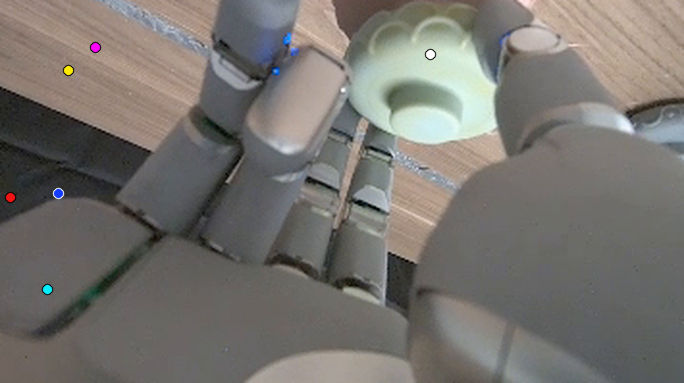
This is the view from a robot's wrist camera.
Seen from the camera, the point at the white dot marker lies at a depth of 12.2 centimetres.
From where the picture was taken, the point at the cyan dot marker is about 6.1 centimetres away.
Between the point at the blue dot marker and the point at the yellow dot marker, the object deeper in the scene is the point at the blue dot marker.
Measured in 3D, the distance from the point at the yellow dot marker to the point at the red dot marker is 14.8 centimetres.
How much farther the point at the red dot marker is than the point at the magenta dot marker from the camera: 9.8 centimetres.
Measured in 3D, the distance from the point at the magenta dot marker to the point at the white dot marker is 30.9 centimetres.
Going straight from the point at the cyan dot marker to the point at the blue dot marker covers 46.8 centimetres.
